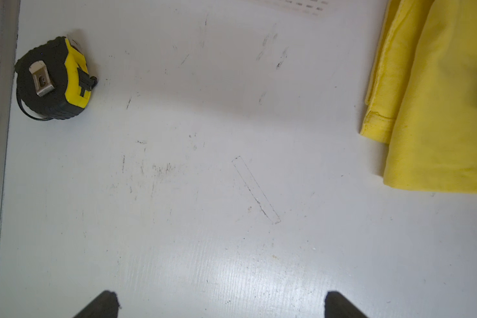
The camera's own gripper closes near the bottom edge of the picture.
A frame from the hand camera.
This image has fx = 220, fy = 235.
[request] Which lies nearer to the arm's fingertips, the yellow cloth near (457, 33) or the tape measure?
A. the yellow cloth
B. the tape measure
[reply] B.
